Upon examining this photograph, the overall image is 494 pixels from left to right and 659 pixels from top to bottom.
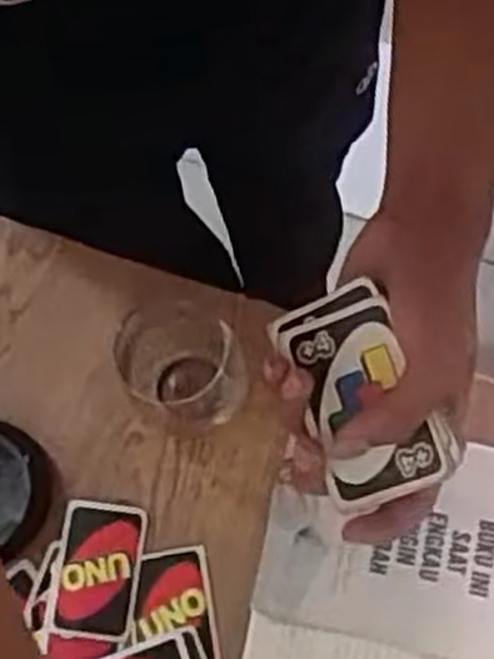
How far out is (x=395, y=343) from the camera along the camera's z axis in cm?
44.6

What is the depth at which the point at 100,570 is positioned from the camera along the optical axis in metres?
0.677

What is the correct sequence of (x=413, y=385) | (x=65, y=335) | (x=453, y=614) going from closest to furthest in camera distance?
(x=413, y=385) → (x=453, y=614) → (x=65, y=335)

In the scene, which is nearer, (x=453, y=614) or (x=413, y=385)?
(x=413, y=385)

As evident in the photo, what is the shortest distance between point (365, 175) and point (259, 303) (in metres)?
0.537

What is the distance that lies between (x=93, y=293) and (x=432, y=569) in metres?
0.303

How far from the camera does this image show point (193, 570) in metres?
0.677

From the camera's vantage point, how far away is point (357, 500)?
451 millimetres

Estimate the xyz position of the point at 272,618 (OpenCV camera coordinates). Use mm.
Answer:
(16, 182, 645)

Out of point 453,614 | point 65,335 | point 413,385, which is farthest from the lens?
point 65,335

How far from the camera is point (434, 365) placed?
0.433 m

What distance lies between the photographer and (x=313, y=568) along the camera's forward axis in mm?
653

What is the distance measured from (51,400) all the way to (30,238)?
126 mm

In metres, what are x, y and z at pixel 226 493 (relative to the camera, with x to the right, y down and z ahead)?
(-0.014, 0.111, 0.691)

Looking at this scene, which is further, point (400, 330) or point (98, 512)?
point (98, 512)

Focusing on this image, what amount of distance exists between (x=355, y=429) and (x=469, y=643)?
0.881 feet

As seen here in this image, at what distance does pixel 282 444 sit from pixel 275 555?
76 mm

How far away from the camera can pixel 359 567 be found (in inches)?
25.75

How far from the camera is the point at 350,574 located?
0.653 meters

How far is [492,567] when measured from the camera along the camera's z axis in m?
0.652

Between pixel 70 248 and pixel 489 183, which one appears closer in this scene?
pixel 489 183

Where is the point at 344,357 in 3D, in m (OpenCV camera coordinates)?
(0.045, 0.012, 0.456)

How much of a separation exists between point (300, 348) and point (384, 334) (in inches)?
1.57
